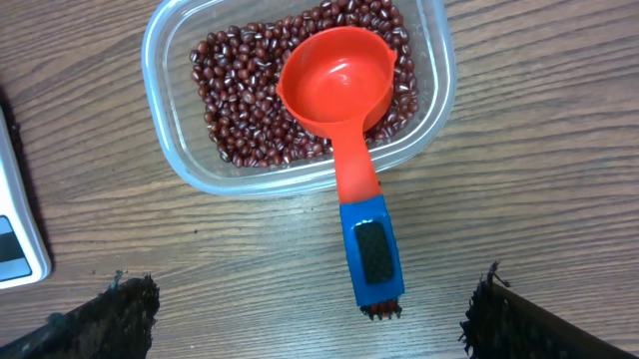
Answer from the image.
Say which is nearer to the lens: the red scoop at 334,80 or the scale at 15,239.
It's the red scoop.
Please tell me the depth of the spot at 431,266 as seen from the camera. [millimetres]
Estimated at 233 millimetres.
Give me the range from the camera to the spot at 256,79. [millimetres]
Close to 212 millimetres.
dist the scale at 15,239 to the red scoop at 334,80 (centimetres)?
Around 29.4 centimetres, point to point.
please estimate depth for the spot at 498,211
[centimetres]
Roughly 22.2 centimetres from the viewpoint.
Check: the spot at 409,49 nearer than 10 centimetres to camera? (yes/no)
no
